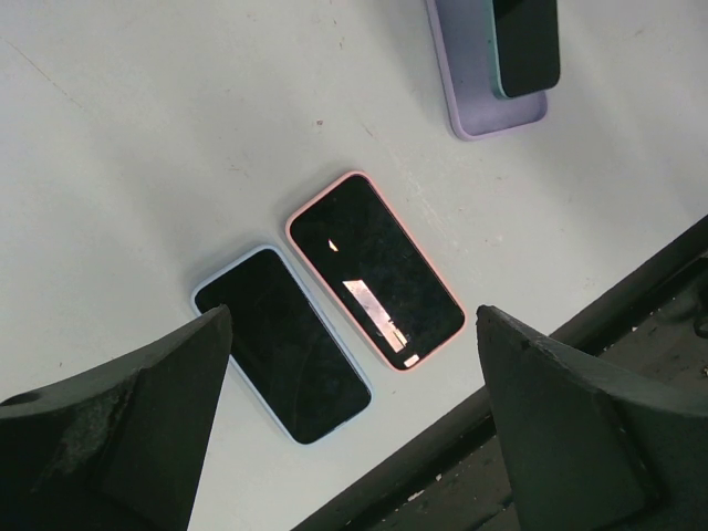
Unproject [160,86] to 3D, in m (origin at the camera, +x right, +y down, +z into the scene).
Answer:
(-0.136, -0.126, 0.297)

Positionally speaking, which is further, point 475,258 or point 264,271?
point 475,258

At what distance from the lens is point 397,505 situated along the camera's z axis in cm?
36.2

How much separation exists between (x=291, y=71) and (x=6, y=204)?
216 millimetres

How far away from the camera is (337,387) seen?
330 millimetres

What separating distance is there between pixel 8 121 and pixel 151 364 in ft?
0.961

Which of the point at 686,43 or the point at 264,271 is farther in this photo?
the point at 686,43

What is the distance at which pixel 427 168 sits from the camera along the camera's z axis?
1.084 ft

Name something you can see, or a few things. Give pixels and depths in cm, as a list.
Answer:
- light blue case (282,343): 32.1 cm
- lavender phone case (487,115): 33.1 cm
- pink case (373,272): 32.3 cm

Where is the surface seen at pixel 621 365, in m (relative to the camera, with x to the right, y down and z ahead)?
(0.229, 0.084, 0.373)

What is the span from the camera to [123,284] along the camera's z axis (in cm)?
30.9

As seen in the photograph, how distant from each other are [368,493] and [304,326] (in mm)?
160

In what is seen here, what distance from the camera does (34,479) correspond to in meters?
0.060

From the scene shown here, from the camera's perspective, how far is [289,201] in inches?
12.55

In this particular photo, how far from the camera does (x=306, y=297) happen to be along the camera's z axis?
12.49 inches

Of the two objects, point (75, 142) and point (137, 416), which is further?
point (75, 142)

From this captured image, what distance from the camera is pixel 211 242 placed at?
0.314 metres

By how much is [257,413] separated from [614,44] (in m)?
0.404
